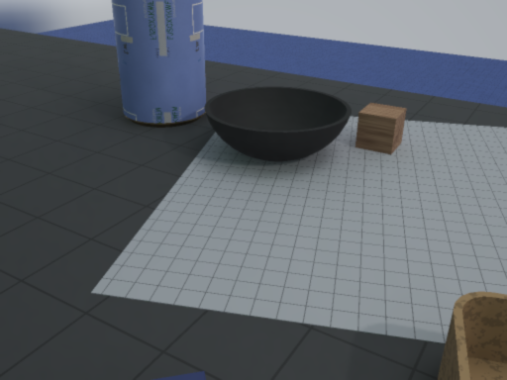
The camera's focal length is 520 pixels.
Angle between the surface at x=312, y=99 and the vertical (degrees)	21
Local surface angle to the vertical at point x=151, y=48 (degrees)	0
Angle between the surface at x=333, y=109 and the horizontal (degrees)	67
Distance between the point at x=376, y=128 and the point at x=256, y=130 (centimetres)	9.3
